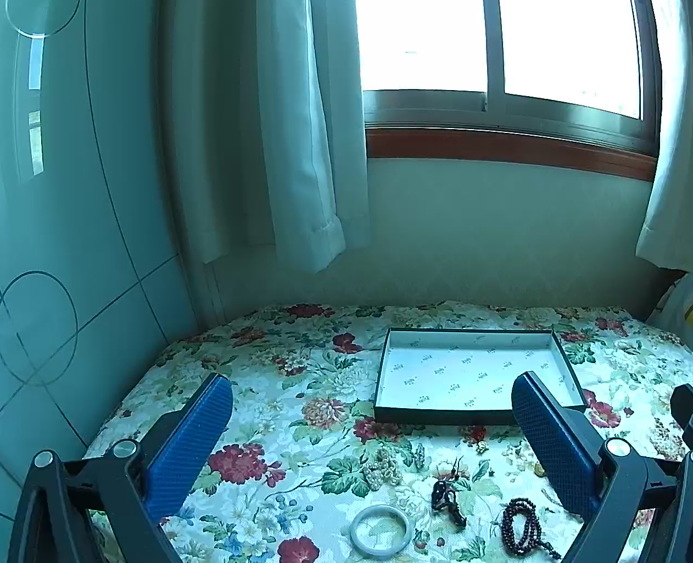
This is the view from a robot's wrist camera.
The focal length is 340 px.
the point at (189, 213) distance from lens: 69.8 cm.
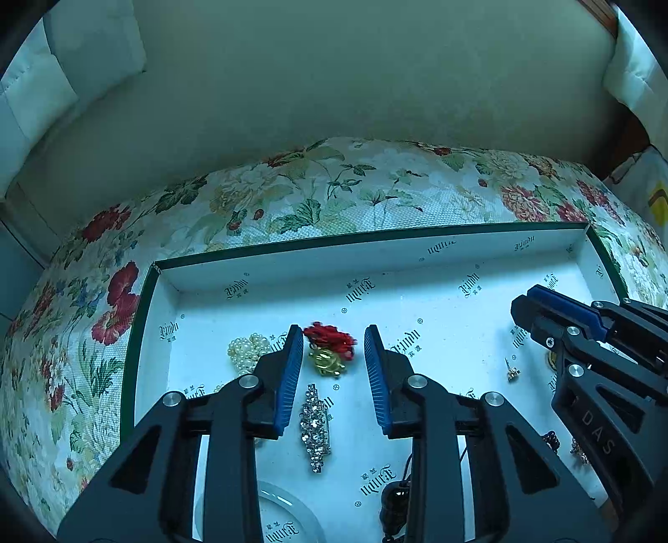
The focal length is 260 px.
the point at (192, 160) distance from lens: 28.1 cm.
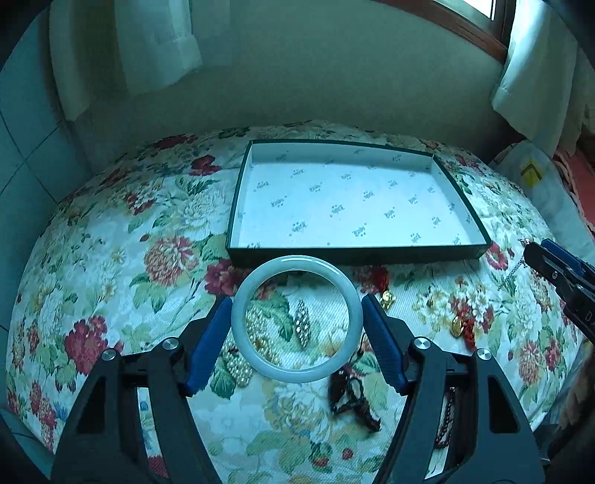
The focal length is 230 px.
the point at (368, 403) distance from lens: 14.7 cm.
